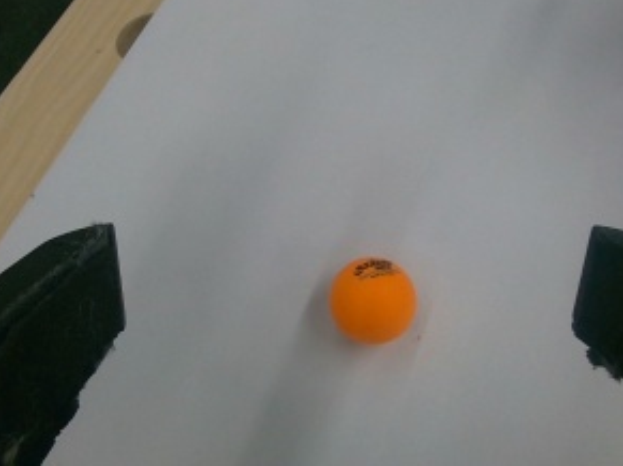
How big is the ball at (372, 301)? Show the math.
True span ≈ 4.0 cm
Endpoints: (372, 257), (372, 345)
Span in the image = 345 - 257 = 88 px
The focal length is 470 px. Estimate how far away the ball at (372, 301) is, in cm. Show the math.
Depth = focal length * true span / span in the image = 470 * 4.0 / 88 = 21.4 cm
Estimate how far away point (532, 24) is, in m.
0.299
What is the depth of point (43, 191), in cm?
30.0
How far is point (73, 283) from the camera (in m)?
0.072
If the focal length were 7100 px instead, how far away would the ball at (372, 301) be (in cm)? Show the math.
Depth = focal length * true span / span in the image = 7100 * 4.0 / 88 = 322.7 cm
